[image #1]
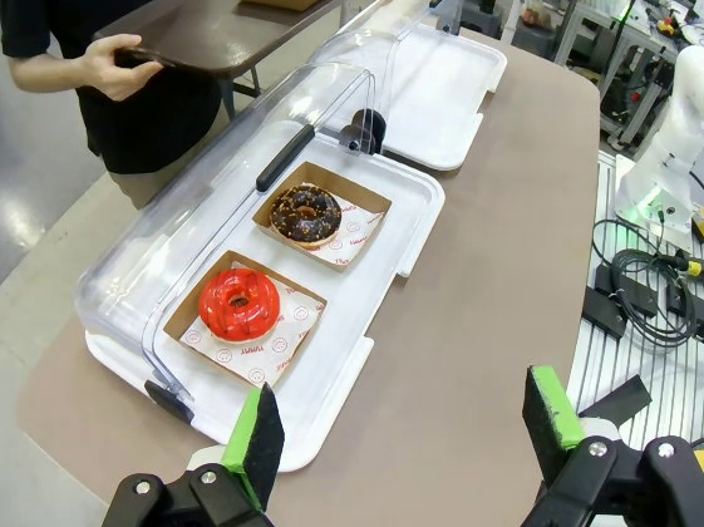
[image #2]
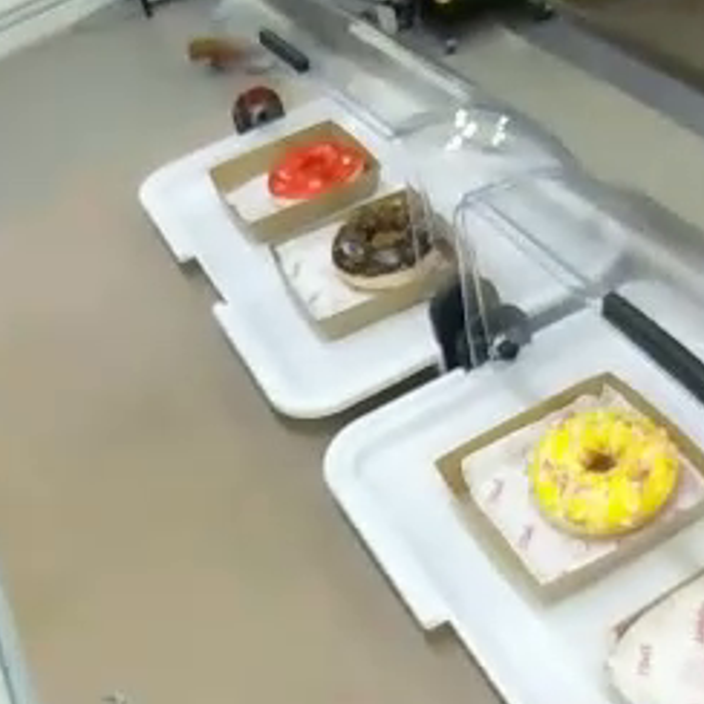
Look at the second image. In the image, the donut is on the right.
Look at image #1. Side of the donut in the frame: left.
